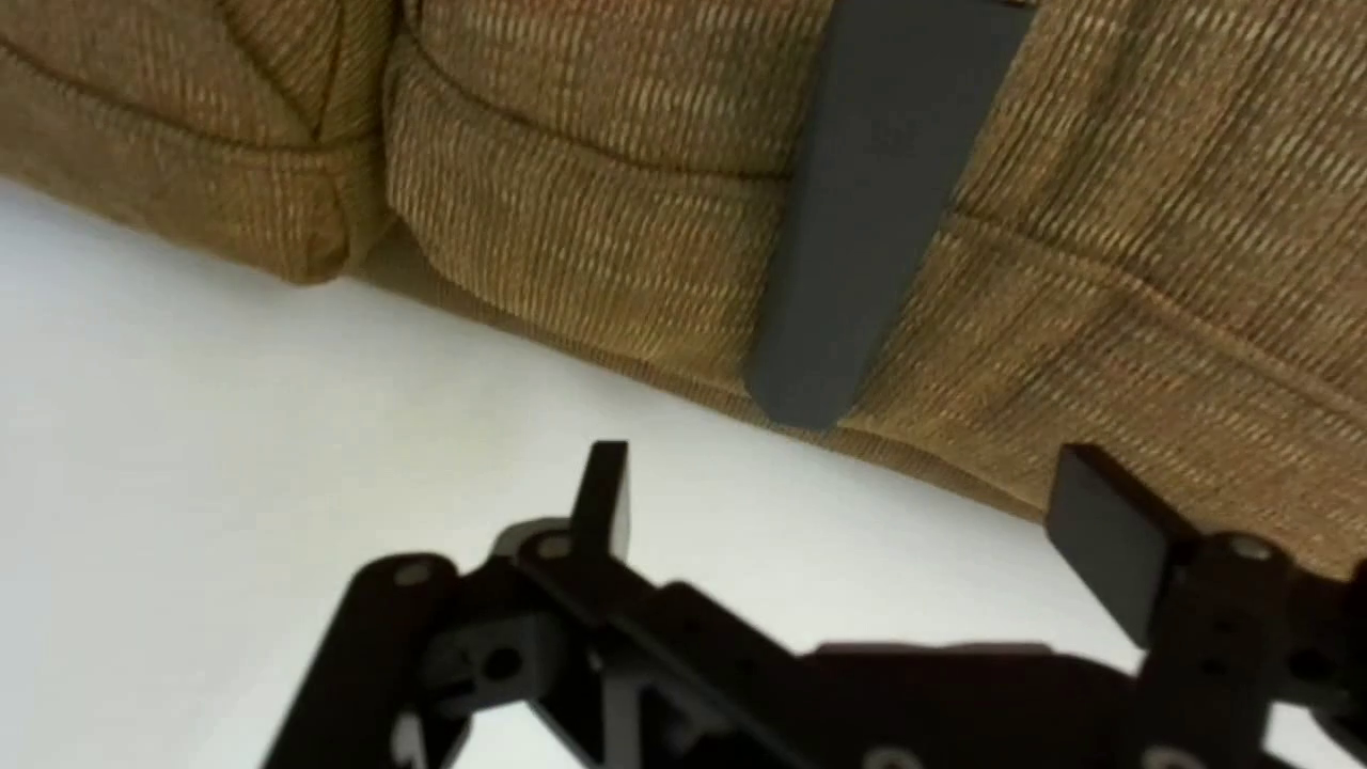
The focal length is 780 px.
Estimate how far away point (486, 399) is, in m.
0.404
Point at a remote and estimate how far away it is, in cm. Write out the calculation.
Position in the image: (876, 203)
Edge pixels: (793, 166), (938, 229)
Size in pixels = √((938 - 793)² + (229 - 166)²) = 158 px
True size ≈ 4.8 cm
Distance = focal length × true size / size in pixels = 780 × 4.8 / 158 = 23.7 cm
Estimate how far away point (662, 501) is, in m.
0.400
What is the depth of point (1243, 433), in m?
0.267
